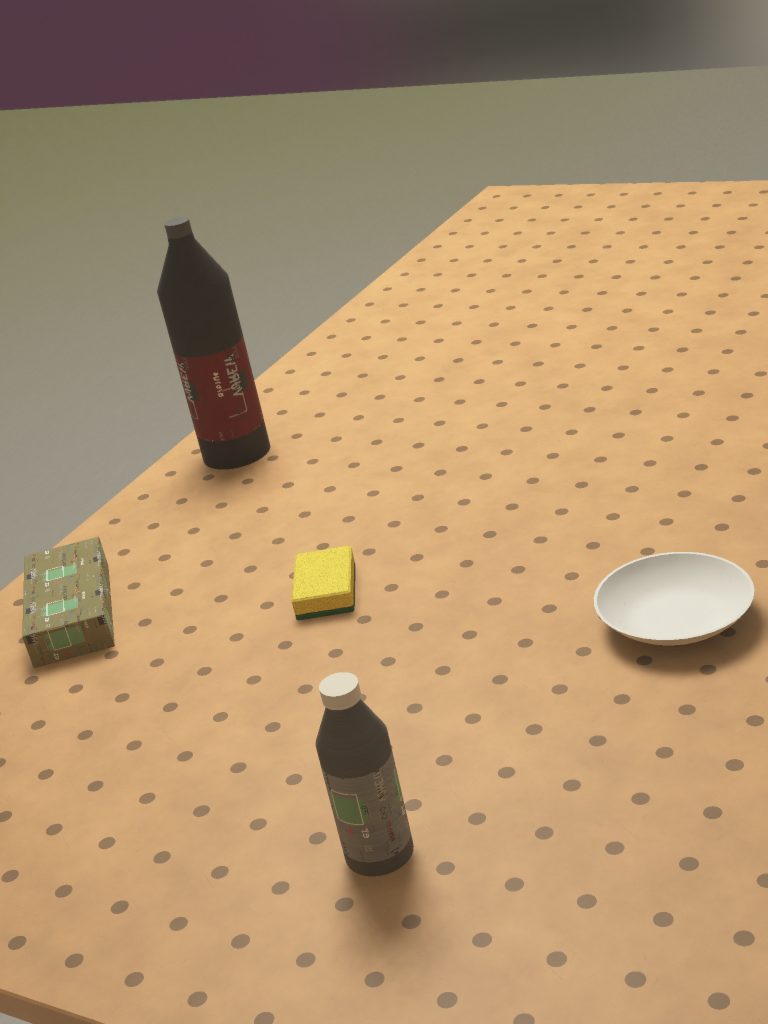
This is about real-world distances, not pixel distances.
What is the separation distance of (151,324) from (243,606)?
2.817m

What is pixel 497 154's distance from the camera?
5.095 meters

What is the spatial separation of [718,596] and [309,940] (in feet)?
1.736

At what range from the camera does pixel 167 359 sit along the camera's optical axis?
3.989 m

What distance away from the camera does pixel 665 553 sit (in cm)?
144.2

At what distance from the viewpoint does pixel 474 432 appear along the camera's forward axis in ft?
5.952

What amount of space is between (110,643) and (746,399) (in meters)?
0.798

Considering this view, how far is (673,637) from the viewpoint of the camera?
1.363 metres

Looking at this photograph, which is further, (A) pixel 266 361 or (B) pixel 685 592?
(A) pixel 266 361

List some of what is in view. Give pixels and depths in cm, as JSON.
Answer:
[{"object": "bottle", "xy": [361, 780], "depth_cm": 111.9}, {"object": "box", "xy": [67, 602], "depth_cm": 155.1}]

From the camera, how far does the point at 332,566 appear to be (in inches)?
60.83

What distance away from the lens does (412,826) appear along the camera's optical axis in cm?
120.9

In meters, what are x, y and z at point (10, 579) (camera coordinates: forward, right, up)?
(3.069, -0.777, -0.140)

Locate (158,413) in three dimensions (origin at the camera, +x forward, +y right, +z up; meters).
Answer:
(3.681, -0.563, 0.246)

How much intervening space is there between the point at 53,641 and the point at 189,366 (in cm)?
42.4

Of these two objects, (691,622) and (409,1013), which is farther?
(691,622)

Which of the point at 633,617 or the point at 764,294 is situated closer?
the point at 633,617

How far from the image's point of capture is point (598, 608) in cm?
138.1
